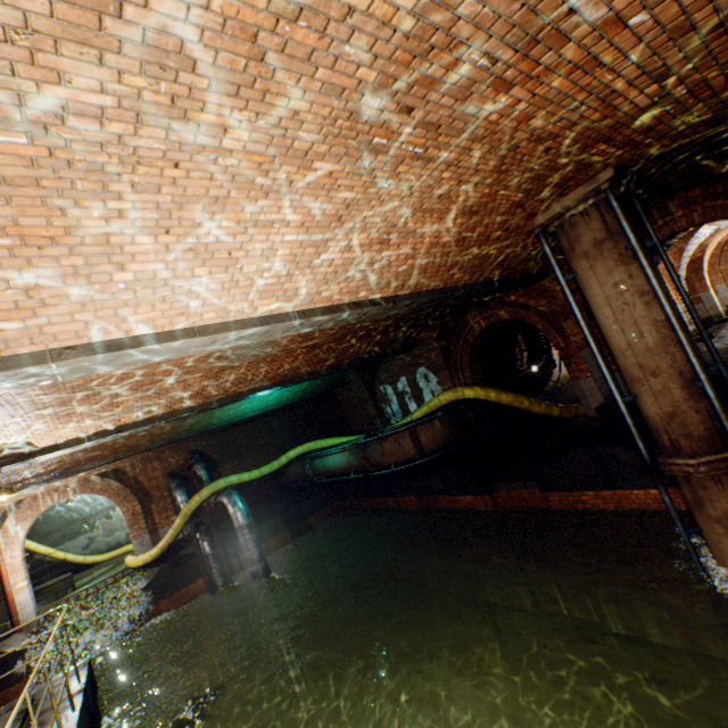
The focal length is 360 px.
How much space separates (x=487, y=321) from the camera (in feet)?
39.6

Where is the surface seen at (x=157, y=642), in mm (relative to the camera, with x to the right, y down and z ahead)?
(-7139, 9616, 12586)

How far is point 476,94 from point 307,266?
222 centimetres

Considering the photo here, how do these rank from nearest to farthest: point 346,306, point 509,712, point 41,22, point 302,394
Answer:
point 41,22 < point 346,306 < point 509,712 < point 302,394

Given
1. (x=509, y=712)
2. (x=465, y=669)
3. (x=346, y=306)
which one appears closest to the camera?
(x=346, y=306)

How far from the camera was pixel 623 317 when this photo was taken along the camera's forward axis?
5.50 metres

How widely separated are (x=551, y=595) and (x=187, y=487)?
45.8 feet

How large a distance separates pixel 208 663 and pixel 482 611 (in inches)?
392

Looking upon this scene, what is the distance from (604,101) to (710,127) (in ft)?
8.88

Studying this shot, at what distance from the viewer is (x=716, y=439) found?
5098 millimetres

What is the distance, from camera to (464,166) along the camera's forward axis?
3.63 m

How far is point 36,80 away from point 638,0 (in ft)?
10.8

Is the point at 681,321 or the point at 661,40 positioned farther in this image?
the point at 681,321

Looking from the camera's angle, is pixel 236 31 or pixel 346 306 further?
pixel 346 306

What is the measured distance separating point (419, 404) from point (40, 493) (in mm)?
14954

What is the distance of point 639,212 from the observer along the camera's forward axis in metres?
5.87

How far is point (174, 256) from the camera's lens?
3.05 m

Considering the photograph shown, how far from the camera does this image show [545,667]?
9227mm

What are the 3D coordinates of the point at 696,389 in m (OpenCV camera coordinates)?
(4.72, 0.36, 5.16)

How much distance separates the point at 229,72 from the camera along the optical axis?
1.88m

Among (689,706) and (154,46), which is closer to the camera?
(154,46)

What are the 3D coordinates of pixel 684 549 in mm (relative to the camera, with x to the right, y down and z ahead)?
(6426, 3732, 7305)

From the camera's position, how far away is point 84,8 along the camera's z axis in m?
1.43
